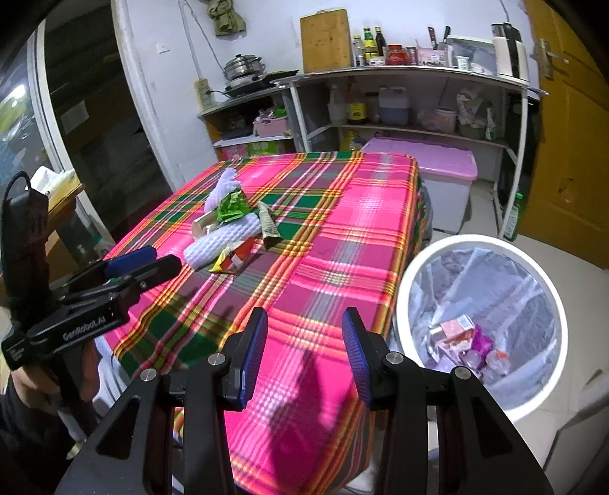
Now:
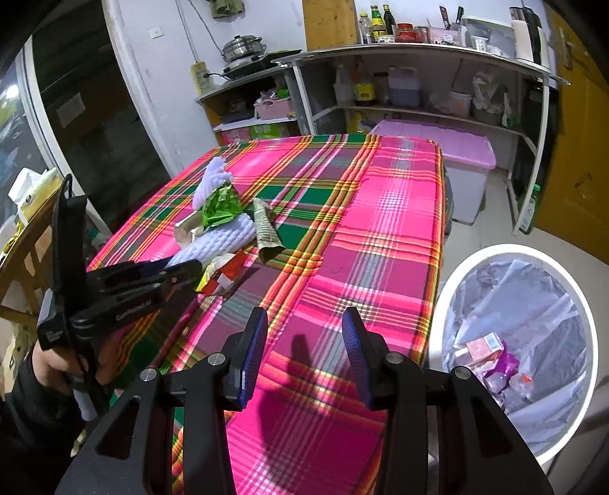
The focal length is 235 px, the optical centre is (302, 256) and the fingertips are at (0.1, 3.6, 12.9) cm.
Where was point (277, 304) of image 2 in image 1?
[277, 277]
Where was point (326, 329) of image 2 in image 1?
[315, 291]
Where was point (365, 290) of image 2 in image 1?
[344, 265]
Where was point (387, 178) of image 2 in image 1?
[367, 186]
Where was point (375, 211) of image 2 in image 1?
[355, 211]
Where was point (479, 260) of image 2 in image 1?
[441, 247]
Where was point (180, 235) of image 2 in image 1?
[197, 229]
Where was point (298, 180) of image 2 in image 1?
[294, 189]
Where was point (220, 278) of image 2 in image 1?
[234, 258]
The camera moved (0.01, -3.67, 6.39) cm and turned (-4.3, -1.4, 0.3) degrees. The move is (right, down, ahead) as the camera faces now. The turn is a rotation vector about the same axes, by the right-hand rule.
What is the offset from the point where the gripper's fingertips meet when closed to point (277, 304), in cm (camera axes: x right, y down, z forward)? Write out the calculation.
Same point in image 1: (277, 277)
Lens distortion: small
Without the rotation = (277, 277) rotated by (4.3, 1.4, -0.3) degrees = (283, 259)
Disparity in y = 259 - 304 = -45 px
Pixels from centre = 259 - 256 = 3 px
Depth = (focal length * move down - pixels from centre * move ahead) / disparity = (235 * (-3.67) - 3 * 6.39) / (-45) = (-862.45 - 19.17) / (-45) = -881.62 / (-45) = 19.6 cm
Right of the camera = (x - centre x) * depth / focal length = (277 - 302) * 19.6 / 235 = -2.1 cm
Down from the camera = (y - centre y) * depth / focal length = (304 - 256) * 19.6 / 235 = 4.0 cm
Offset = (right, down, depth) - fingertips = (-2.1, 4.0, 19.6) - (0.1, 3.6, 12.9) = (-2.2, 0.4, 6.7) cm
Between the fingers? no
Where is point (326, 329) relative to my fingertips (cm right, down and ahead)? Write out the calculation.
Same point in image 1: (315, 291)
Lens distortion: small
Without the rotation = (315, 291) rotated by (4.3, 1.4, -0.3) degrees = (321, 273)
Disparity in y = 273 - 329 = -56 px
Pixels from centre = 273 - 256 = 17 px
Depth = (focal length * move down - pixels from centre * move ahead) / disparity = (235 * (-3.67) - 17 * 6.39) / (-56) = (-862.45 - 108.63) / (-56) = -971.08 / (-56) = 17.3 cm
Right of the camera ~ 1.8 cm
Down from the camera ~ 5.6 cm
Offset = (right, down, depth) - fingertips = (1.8, 5.6, 17.3) - (0.1, 3.6, 12.9) = (1.7, 2.0, 4.4) cm
Between the fingers? no
